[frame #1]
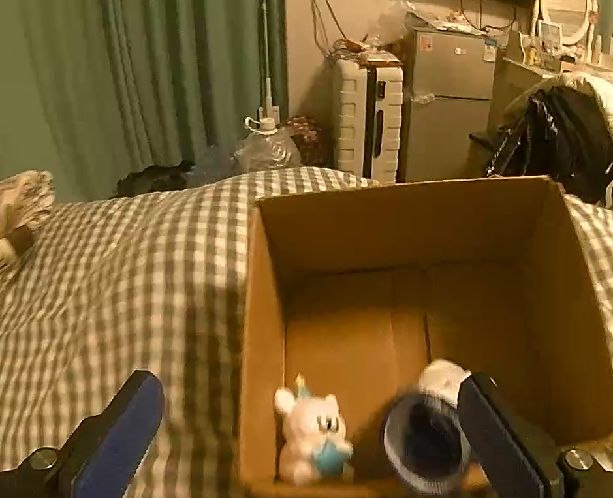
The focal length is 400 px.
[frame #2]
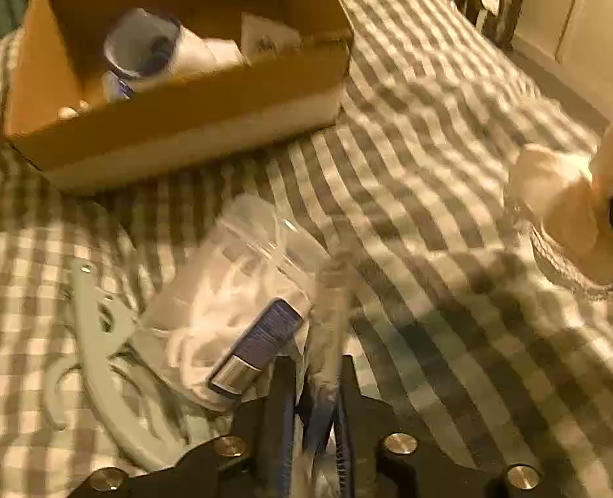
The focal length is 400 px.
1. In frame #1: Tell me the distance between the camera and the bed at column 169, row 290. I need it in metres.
about 0.307 meters
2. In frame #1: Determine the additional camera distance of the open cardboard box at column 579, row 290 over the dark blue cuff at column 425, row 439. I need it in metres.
about 0.046 meters
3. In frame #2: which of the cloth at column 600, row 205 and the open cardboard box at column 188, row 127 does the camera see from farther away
the open cardboard box
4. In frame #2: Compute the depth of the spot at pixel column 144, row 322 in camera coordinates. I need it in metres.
about 0.173 meters
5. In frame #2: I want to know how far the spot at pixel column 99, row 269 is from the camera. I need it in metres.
about 0.212 meters
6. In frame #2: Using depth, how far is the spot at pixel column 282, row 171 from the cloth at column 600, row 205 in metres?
about 0.201 meters
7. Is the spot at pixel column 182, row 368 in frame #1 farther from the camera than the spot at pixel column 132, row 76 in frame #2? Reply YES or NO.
YES
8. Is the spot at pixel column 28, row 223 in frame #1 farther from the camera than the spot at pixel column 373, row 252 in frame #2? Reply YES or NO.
YES
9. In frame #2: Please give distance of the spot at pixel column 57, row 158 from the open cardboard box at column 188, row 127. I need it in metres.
about 0.084 meters
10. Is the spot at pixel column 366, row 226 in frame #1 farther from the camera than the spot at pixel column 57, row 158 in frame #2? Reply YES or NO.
YES
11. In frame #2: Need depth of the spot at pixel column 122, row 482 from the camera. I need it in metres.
about 0.060 meters
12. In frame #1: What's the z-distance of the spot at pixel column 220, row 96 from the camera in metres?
about 1.934 meters
